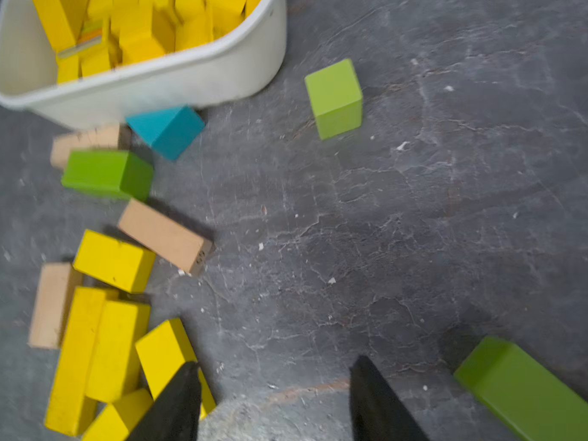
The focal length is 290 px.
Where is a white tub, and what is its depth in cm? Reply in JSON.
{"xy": [211, 74], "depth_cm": 19.2}
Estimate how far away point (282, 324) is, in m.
0.187
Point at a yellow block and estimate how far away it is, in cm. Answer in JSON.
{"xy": [72, 409], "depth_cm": 19.9}
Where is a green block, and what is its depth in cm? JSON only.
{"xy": [571, 436], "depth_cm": 11.7}
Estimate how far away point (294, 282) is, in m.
0.191
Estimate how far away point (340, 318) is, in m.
0.179
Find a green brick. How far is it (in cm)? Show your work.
Pixel: (109, 173)
Edge pixels: (66, 168), (151, 178)
Span in the image = sqrt((151 - 66)^2 + (178 - 168)^2) = 86 px
True span: about 6.7 cm
Distance from the camera = focal length * true span / span in the image = 290 * 6.7 / 86 = 22.6 cm
